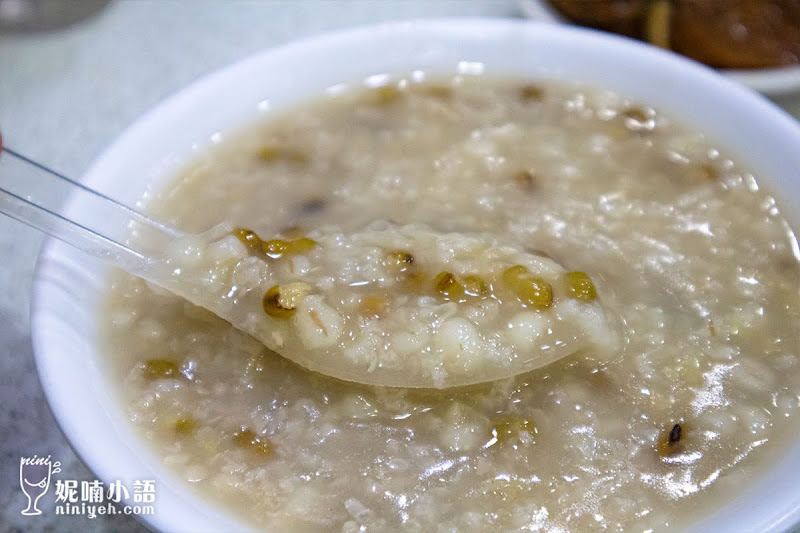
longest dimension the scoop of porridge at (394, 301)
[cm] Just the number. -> 6.2
